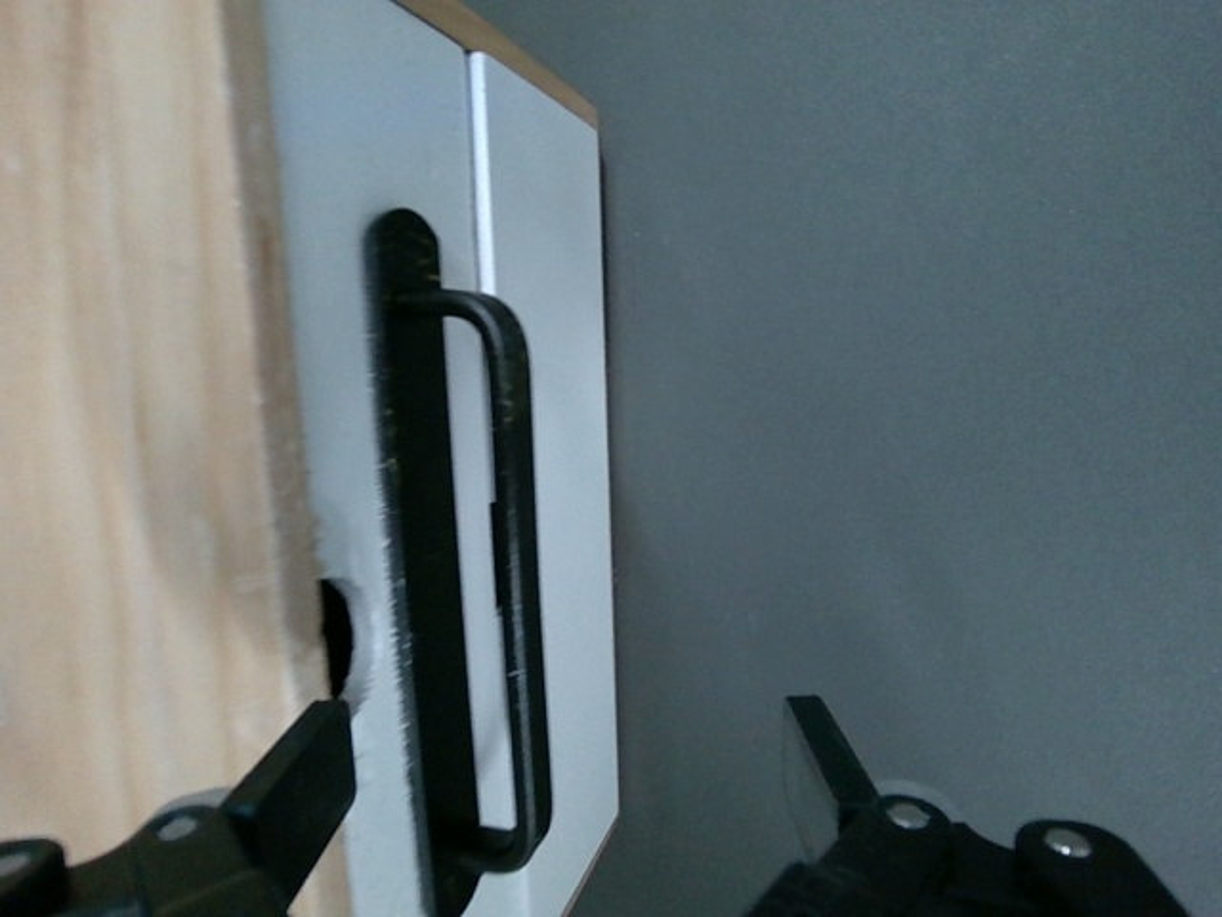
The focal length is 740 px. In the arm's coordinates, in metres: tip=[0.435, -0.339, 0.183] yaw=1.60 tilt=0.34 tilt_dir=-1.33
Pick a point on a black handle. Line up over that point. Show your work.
Black handle: at (413, 304)
Where the gripper would land: (729, 538)
Offset right in the picture: about -0.050 m
Offset up in the picture: about 0.100 m
Picture right, in the arm's axes = (cos(yaw), sin(yaw)) = (cos(1.60), sin(1.60)) = (-0.029, 1.000)
Picture up, in the arm's axes = (-sin(yaw), cos(yaw)) = (-1.000, -0.029)
Move = offset right * picture right + offset up * picture up = -0.050 * (-0.029, 1.000) + 0.100 * (-1.000, -0.029) = (-0.099, -0.053) m
Target = tip + move = (0.435, -0.339) + (-0.099, -0.053) = (0.336, -0.392) m
Distance to move = sqrt((-0.099)^2 + (-0.053)^2) = 0.112 m
Already lined up (within 0.02 m)? 0.112 >= 0.02, so no
